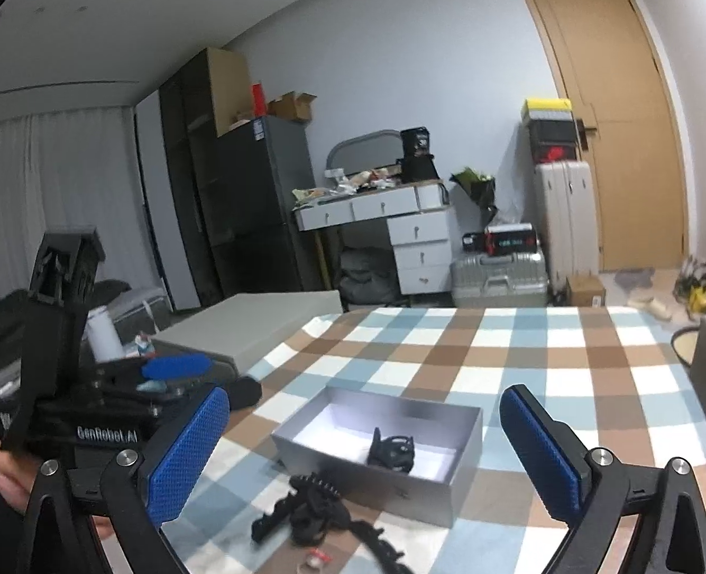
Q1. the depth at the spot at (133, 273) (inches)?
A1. 113.5 inches.

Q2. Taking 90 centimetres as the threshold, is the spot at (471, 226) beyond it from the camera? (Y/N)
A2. Y.

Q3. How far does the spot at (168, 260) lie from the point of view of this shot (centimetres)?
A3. 288.6 centimetres.

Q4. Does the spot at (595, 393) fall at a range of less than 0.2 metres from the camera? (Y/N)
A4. N.

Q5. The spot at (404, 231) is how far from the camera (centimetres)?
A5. 180.7 centimetres.

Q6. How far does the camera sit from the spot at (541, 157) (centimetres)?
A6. 141.6 centimetres.

